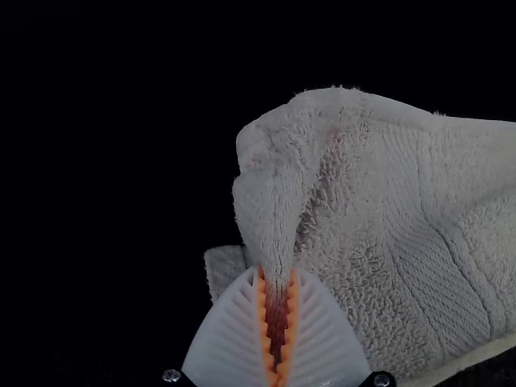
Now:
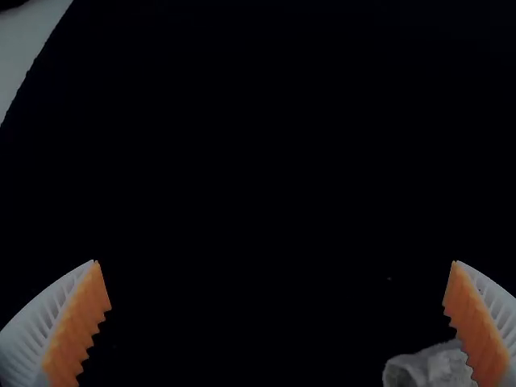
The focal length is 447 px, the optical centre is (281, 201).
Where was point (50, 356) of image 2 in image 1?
on the gripper
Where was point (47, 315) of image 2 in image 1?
on the gripper
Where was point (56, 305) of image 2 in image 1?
on the gripper
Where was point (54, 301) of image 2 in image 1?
on the gripper
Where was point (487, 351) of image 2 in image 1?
on the gripper
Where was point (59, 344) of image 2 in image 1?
on the gripper
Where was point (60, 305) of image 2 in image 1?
on the gripper
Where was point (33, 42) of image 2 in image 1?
out of view
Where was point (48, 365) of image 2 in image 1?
on the gripper
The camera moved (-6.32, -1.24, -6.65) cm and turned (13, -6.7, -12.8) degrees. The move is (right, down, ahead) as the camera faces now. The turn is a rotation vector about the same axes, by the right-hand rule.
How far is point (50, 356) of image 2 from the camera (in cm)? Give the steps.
Same point in image 1: it moves with the camera, so can't triangulate
Depth by eye: about 8.4 cm
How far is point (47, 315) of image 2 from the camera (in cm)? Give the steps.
Same point in image 1: it moves with the camera, so can't triangulate
Depth by eye: about 9.3 cm
